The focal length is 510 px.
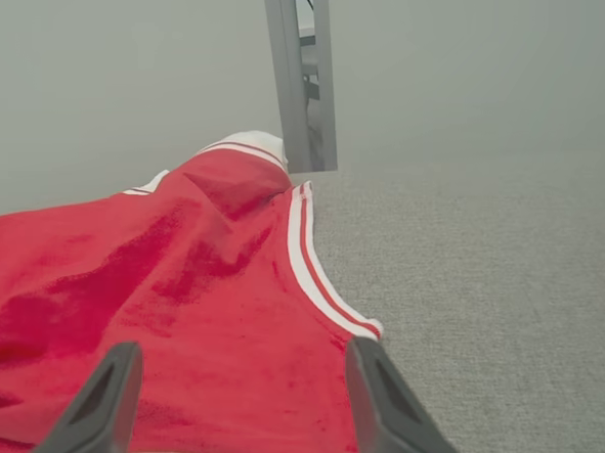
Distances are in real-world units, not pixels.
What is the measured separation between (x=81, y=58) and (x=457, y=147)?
0.495 m

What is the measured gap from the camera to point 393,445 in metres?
0.080

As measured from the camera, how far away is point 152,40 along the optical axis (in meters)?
0.650

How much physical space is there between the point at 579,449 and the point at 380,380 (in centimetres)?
11.6

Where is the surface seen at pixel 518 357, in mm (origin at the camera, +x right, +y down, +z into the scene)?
(86, 53, 207)

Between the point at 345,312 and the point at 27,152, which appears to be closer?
the point at 345,312

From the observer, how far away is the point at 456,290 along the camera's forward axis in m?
0.249

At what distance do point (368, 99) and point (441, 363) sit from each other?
51.3 centimetres

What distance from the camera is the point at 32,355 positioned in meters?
0.206

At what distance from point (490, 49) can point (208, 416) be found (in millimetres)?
593

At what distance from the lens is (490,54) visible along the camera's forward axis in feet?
2.093

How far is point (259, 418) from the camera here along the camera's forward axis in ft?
0.536

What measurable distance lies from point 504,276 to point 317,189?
0.166m

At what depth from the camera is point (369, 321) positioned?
0.732 ft

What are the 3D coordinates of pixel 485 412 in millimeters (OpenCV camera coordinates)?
(67, 68, 184)

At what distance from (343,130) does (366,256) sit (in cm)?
43.2

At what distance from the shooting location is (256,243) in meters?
0.303

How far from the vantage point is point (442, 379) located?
200mm

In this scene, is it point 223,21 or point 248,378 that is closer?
point 248,378

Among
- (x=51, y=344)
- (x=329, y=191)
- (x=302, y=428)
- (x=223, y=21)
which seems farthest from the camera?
(x=223, y=21)

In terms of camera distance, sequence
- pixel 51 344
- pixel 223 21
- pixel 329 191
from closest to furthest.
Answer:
pixel 51 344
pixel 329 191
pixel 223 21

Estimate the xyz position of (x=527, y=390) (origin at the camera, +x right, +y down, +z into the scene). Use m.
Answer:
(0.084, 0.062, 0.192)

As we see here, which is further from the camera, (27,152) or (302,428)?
(27,152)
